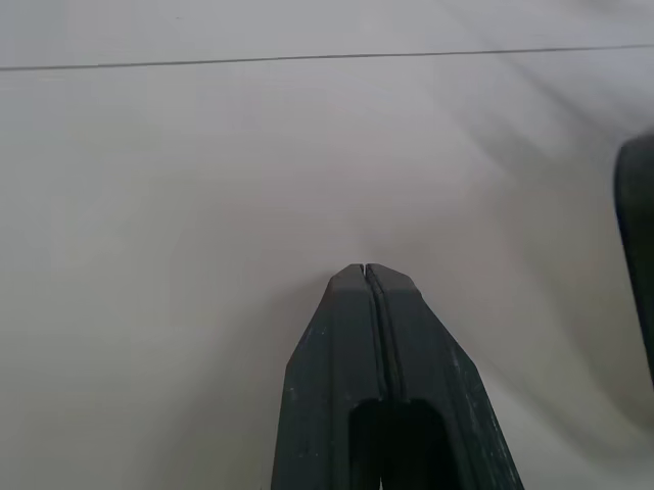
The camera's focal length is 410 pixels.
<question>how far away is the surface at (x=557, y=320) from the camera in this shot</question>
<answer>The camera is 107 mm from the surface at (x=557, y=320).</answer>
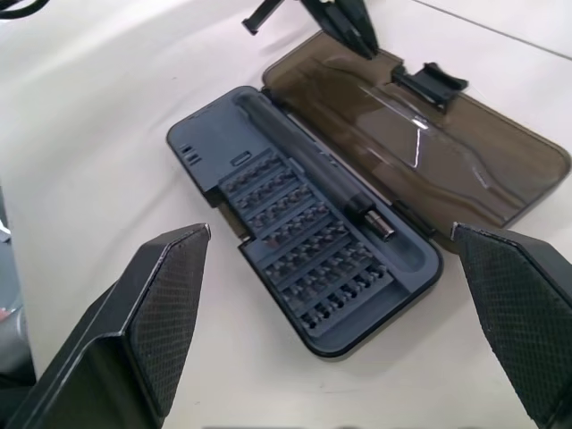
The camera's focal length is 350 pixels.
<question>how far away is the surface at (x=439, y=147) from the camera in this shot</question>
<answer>The camera is 206 mm from the surface at (x=439, y=147).</answer>
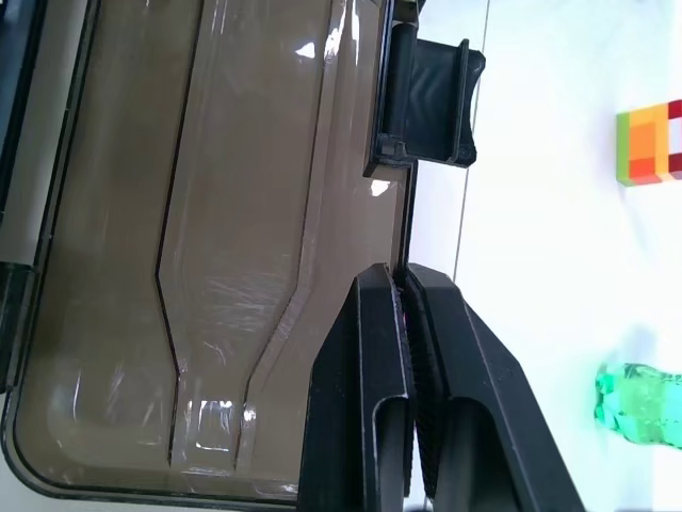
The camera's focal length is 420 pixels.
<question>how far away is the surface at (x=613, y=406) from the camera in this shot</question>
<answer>The camera is 307 mm from the surface at (x=613, y=406).</answer>
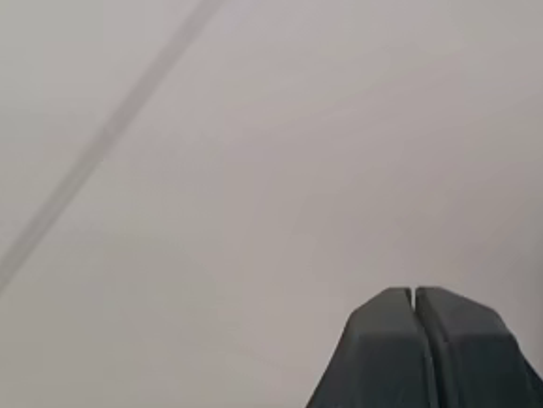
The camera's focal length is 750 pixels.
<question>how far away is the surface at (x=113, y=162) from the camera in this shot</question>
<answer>The camera is 225 mm from the surface at (x=113, y=162).</answer>
